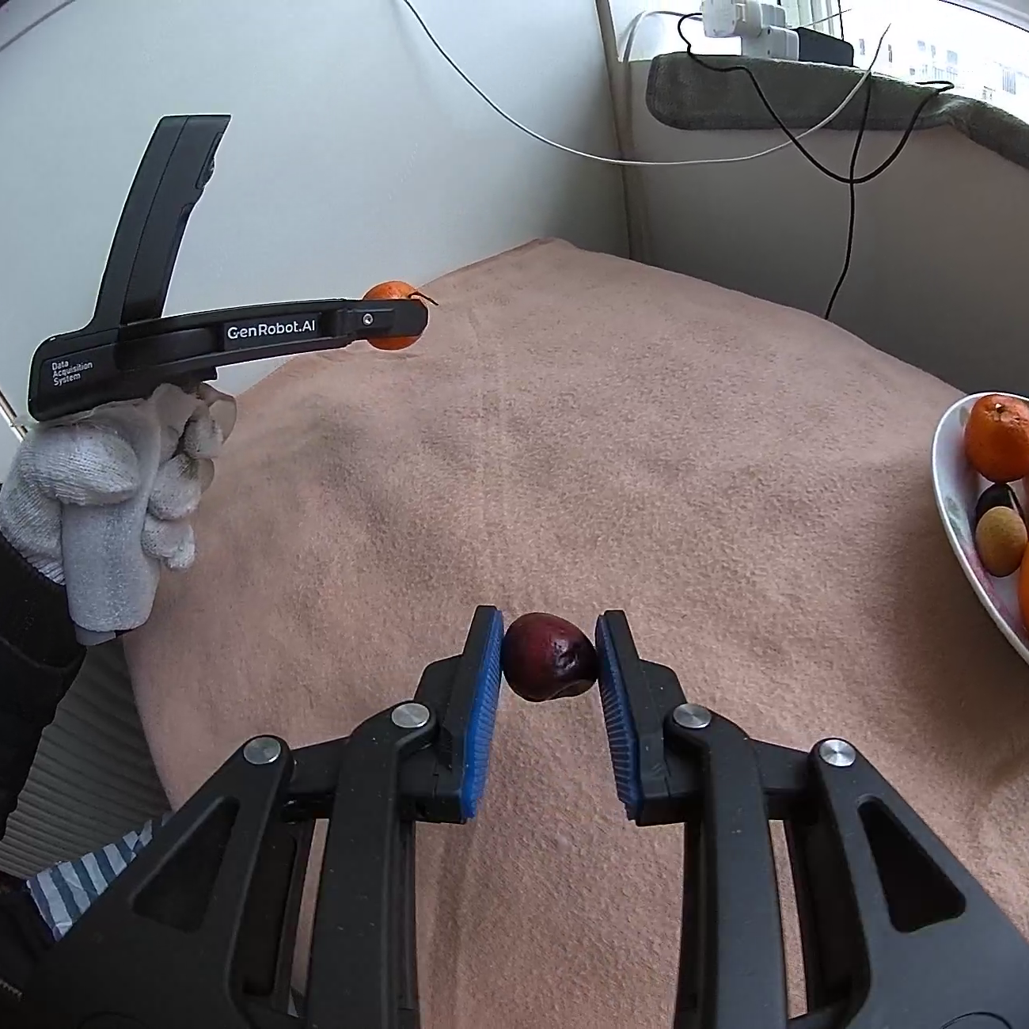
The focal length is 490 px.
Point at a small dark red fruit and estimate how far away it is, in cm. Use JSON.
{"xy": [547, 656], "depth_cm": 10.9}
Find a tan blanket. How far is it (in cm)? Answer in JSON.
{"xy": [659, 443], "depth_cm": 22.7}
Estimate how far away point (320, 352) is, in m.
0.344
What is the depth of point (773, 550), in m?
0.178
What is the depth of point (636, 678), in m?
0.090
